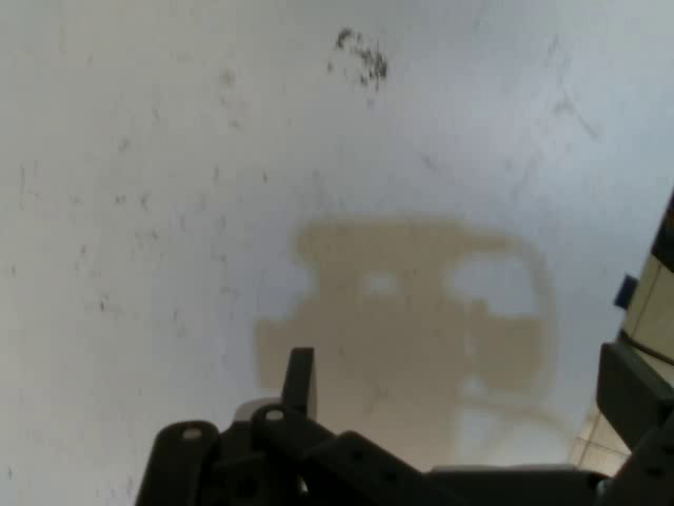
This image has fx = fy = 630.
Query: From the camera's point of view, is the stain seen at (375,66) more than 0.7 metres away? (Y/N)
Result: N
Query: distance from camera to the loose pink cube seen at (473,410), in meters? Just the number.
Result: No loose pink cube in this image
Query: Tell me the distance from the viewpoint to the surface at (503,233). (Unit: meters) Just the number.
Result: 0.348
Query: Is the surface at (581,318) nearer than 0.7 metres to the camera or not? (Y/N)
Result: Y
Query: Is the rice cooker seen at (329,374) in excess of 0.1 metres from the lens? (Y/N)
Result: Not in this picture
